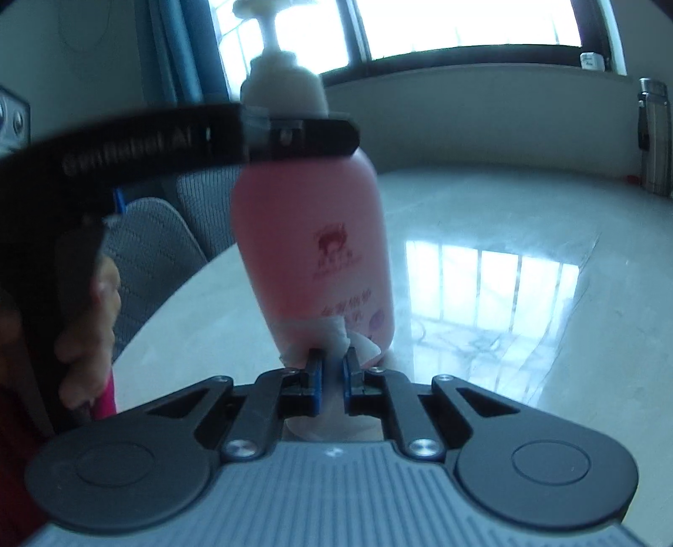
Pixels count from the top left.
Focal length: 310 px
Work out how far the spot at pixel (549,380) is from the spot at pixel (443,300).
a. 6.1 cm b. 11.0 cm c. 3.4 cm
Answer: b
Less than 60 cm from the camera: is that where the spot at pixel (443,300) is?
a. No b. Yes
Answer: b
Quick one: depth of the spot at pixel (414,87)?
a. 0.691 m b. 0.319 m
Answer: a
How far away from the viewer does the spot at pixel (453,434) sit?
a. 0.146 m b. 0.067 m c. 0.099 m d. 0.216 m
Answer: b
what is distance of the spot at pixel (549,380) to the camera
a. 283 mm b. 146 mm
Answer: b
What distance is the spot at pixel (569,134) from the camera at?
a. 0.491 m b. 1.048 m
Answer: a
